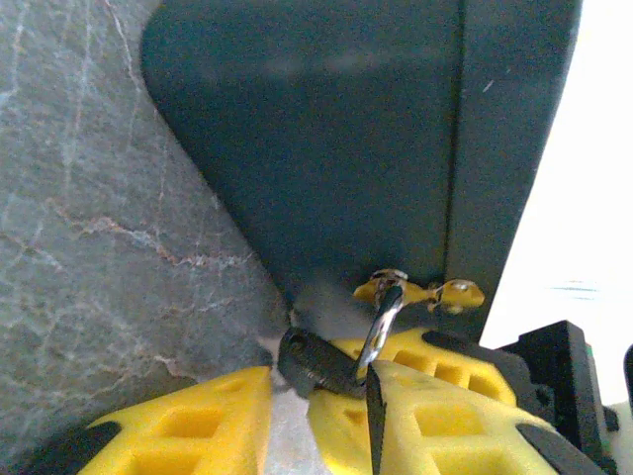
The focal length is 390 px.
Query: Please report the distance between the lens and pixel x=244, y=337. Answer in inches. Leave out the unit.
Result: 4.9
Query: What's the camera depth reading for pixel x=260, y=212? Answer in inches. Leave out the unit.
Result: 4.0
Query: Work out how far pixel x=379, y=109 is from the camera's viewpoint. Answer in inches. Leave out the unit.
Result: 2.6
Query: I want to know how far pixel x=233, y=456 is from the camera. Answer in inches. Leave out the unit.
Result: 2.4
